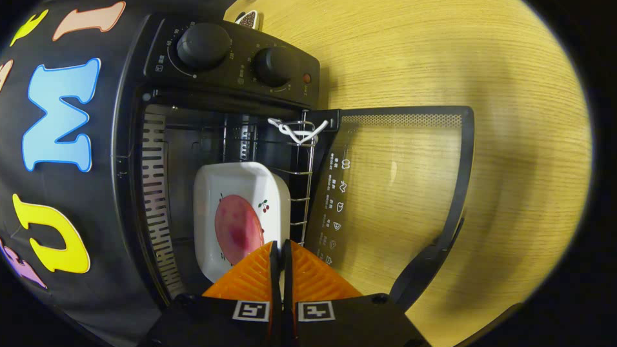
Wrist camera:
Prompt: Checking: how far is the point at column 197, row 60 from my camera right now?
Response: Somewhere near 0.095 metres.

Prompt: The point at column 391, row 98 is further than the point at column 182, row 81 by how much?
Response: Roughly 0.066 metres.

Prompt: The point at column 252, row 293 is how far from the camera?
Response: Somewhere near 0.081 metres.

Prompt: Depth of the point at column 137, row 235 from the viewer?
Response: Somewhere near 0.098 metres.

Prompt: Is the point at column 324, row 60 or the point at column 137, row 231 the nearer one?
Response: Looks like the point at column 137, row 231.

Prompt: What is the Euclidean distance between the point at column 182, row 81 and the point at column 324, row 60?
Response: Best guess: 0.160 metres.

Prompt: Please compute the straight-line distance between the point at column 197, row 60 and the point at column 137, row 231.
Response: Around 0.130 metres, point to point.

